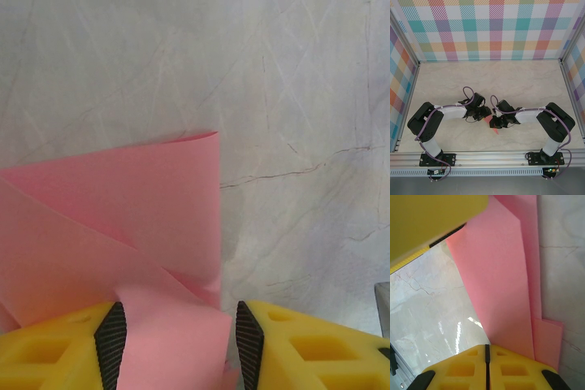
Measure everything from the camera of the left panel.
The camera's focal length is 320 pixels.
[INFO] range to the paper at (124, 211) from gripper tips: 36 mm
